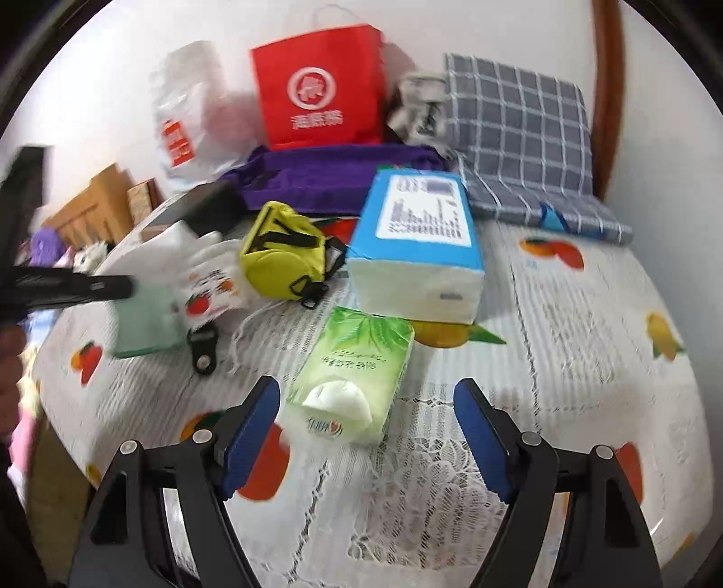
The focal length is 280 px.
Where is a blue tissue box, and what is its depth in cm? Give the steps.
Location: (416, 244)
Edges: (350, 239), (480, 251)
Apparent size = √((480 − 350)² + (251 − 239)²) = 131 px
Actual size ≈ 8.8 cm
Depth = focal length × actual size ÷ apparent size = 280 × 8.8 ÷ 131 = 18.8 cm
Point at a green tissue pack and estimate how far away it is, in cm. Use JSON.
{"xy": [356, 367], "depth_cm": 14.8}
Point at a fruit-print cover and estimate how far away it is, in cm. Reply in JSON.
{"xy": [564, 362], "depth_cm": 16.5}
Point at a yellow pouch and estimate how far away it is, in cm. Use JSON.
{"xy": [284, 253], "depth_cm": 20.6}
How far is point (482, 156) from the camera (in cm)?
35.3
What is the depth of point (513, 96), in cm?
29.7
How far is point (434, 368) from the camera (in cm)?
17.6
